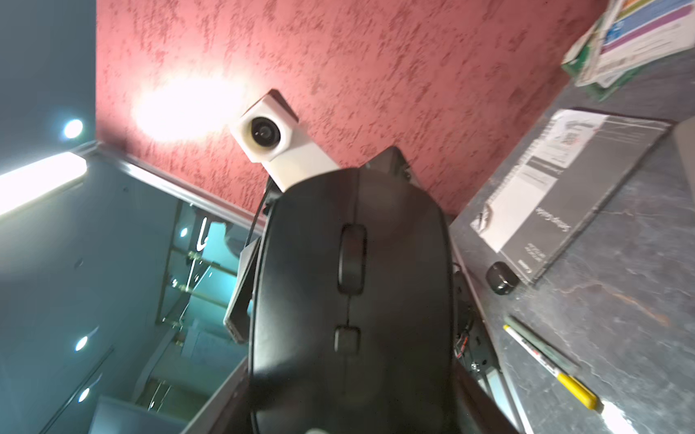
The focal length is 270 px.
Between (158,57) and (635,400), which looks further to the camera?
(158,57)

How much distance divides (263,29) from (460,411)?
69.6 cm

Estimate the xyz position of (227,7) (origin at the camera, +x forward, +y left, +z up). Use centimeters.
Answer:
(56.8, 25.1, 40.9)

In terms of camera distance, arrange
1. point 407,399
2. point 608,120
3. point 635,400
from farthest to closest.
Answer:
point 608,120 → point 635,400 → point 407,399

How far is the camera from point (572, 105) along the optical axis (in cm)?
50.7

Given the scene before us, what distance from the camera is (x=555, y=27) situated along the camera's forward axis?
55.0 centimetres

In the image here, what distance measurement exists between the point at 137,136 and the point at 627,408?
1040mm

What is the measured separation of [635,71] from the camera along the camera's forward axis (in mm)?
418

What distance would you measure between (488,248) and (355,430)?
559mm

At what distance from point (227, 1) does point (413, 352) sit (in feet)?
2.35

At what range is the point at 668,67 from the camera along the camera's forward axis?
1.243 ft

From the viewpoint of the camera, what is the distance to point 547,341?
0.38m

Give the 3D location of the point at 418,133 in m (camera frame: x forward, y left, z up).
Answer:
(0.675, -0.175, 0.192)

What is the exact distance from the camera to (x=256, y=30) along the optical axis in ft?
1.92

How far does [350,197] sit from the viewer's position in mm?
83

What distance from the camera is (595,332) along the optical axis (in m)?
0.34

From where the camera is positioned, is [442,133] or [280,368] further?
[442,133]

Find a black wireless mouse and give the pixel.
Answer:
(354, 313)
